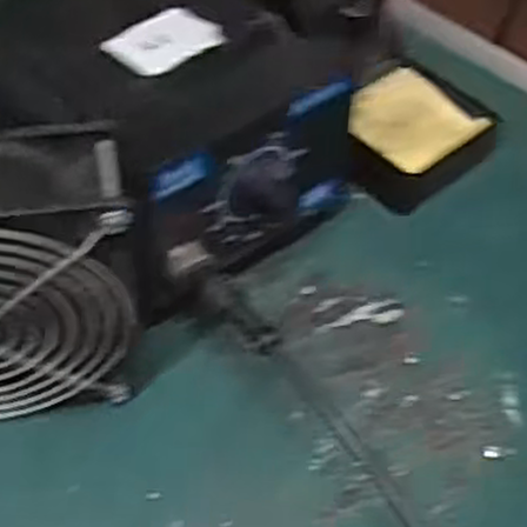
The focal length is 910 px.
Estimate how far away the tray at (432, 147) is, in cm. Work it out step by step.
Edge pixels: (363, 81), (477, 165)
Real size ≈ 7.1 cm
Size in the image = √((477 - 363)² + (165 - 81)²) = 142 px
Distance from the camera = focal length × real size / size in the image = 910 × 7.1 / 142 = 45.5 cm
